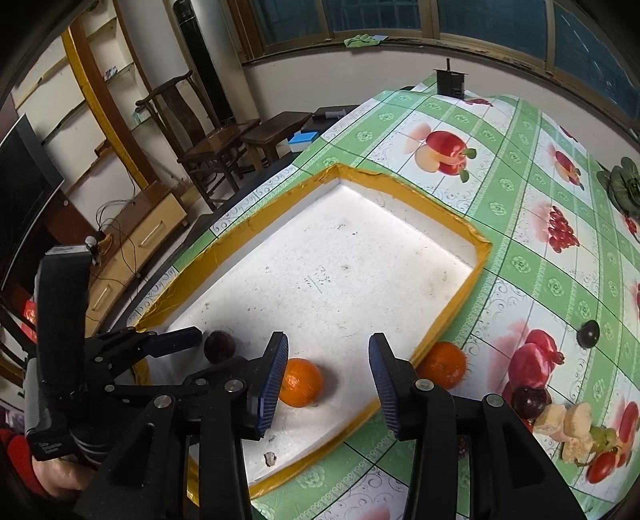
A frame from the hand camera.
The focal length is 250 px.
Question: Tell me the distance from the viewpoint to pixel <443, 189>. Use cm. No need to be exact.
Answer: 26 cm.

Question: Give me the depth of pixel <439, 117>. Use cm. No need to be exact.
Answer: 28 cm.

Question: Find the distance between pixel <246, 167> and the camera. Use cm. No need to be exact.
Answer: 168 cm.

Question: Tell me how far into the scene pixel <513, 274> sits, measured from the camera. Use cm. No need to be exact.
Answer: 19 cm.

Question: From where this photo was taken, how far away is pixel <367, 150>? Use cm. No need to be exact.
Answer: 29 cm.

